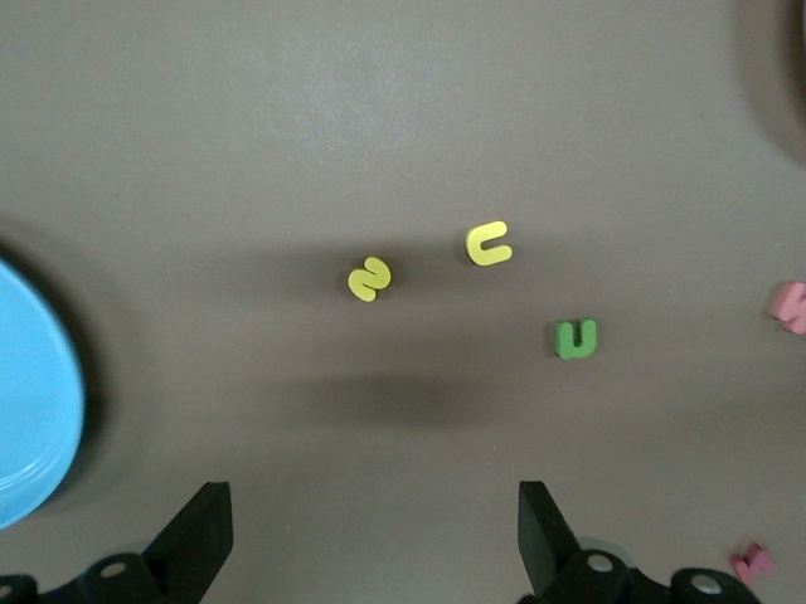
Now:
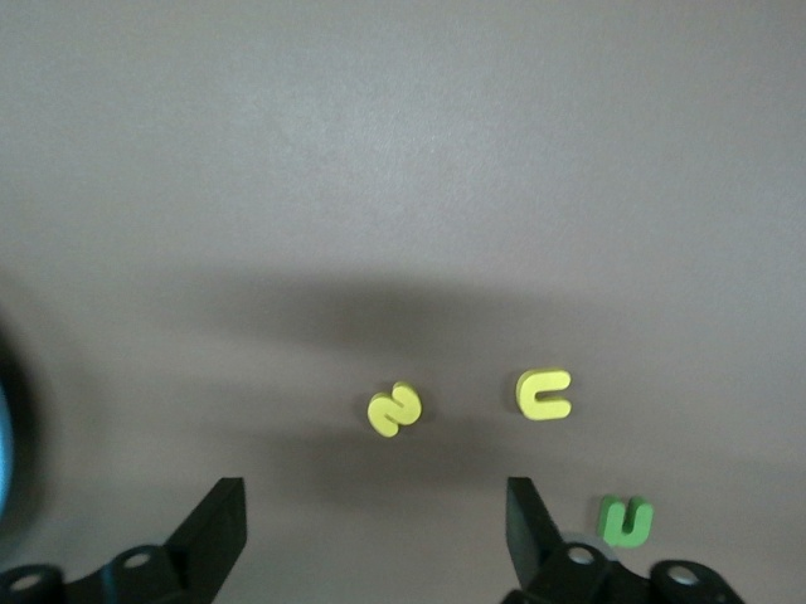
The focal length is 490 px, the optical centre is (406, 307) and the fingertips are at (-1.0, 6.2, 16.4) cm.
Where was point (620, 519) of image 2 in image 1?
[570, 336]
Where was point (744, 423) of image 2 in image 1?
[660, 239]
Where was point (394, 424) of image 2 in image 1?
[372, 290]
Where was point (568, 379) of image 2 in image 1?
[505, 227]
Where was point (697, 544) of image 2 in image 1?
[638, 347]
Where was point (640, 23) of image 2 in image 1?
out of view
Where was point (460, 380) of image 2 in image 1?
[418, 246]
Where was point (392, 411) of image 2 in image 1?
[367, 279]
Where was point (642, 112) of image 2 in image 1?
out of view
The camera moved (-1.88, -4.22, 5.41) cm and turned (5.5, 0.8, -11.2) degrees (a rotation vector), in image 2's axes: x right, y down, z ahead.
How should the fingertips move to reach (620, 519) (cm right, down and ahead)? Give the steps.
Match in image 1: (570, 336)
Lens distortion: small
Without the rotation = (570, 336) rotated by (-5.5, -0.8, 11.2) degrees = (551, 414)
Shift in y = 414 − 519 = -105 px
Pixels from centre = 414 − 307 = 107 px
Depth = (focal length × move down − pixels from centre × move ahead) / shift = (490 × (-4.22) − 107 × 5.41) / (-105) = (-2067.8 − 578.87) / (-105) = -2646.67 / (-105) = 25.2 cm
Right of the camera = (x − centre x) × depth / focal length = (620 − 406) × 25.2 / 490 = 11.0 cm
Down from the camera = (y − centre y) × depth / focal length = (519 − 307) × 25.2 / 490 = 10.9 cm
From the fingertips = (right, down, depth) − fingertips = (11.0, 10.9, 25.2) − (-1.0, 6.2, 16.4) = (12.0, 4.7, 8.8) cm
Would the fingertips close on that exact spot? no
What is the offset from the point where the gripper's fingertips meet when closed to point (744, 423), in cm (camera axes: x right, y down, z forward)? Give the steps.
Match in image 1: (660, 239)
Lens distortion: small
Without the rotation = (660, 239) rotated by (-5.5, -0.8, 11.2) degrees = (654, 336)
Shift in x = 654 − 744 = -90 px
Pixels from centre = 654 − 406 = 248 px
Depth = (focal length × move right − pixels from centre × move ahead) / shift = (490 × (-1.88) − 248 × 5.41) / (-90) = (-921.2 − 1341.68) / (-90) = -2262.88 / (-90) = 25.1 cm
Right of the camera ≈ 17.5 cm
Down from the camera ≈ 6.0 cm
From the fingertips = (right, down, depth) − fingertips = (17.5, 6.0, 25.1) − (-1.0, 6.2, 16.4) = (18.5, -0.2, 8.7) cm
Would the fingertips close on that exact spot? no
